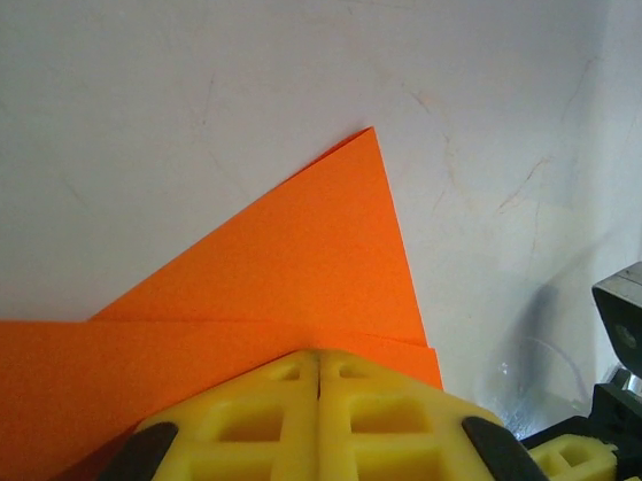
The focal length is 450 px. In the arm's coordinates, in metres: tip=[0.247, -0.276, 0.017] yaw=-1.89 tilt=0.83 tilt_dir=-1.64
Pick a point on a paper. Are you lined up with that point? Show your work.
Paper: at (288, 263)
Spot straight below the gripper: (308, 366)
Offset right in the picture ≈ -0.005 m
Offset up in the picture ≈ 0.026 m
Picture right, in the arm's axes = (cos(yaw), sin(yaw)) = (cos(-1.89), sin(-1.89)) = (-0.314, -0.949)
Picture up, in the arm's axes = (-sin(yaw), cos(yaw)) = (0.949, -0.314)
Move = offset right × picture right + offset up × picture up = -0.005 × (-0.314, -0.949) + 0.026 × (0.949, -0.314) = (0.026, -0.003) m
Goal = tip + move = (0.247, -0.276) + (0.026, -0.003) = (0.273, -0.279) m
Distance to move = √(0.026² + (-0.003)²) = 0.026 m
Lined up (within 0.02 m)? 0.026 ≥ 0.02, so no
